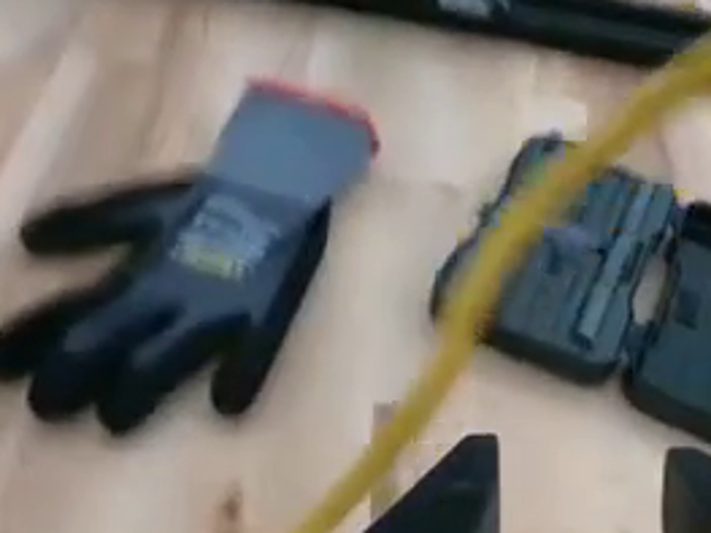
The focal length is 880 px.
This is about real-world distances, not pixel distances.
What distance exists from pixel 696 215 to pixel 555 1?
0.232 metres

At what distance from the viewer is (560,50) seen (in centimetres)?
60.9

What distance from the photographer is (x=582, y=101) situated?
56.6 centimetres

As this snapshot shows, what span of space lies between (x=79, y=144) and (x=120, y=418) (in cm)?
18.1

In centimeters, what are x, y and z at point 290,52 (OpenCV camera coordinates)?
(-3.6, -12.9, 55.6)

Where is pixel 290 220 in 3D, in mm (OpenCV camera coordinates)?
(-28, -21, 417)

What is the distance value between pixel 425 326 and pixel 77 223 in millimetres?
157

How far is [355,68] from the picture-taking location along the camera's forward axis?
55.4 cm

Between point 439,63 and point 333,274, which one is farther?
point 439,63

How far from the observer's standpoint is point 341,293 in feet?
1.346

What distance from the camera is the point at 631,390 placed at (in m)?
0.376

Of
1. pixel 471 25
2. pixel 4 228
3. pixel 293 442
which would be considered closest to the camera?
pixel 293 442

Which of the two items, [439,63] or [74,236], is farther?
[439,63]

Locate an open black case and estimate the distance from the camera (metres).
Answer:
(677, 312), 0.420 metres

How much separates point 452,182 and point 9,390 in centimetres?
24.3

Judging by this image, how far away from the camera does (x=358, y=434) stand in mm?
352

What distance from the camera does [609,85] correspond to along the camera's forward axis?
585mm

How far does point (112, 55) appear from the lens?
525mm
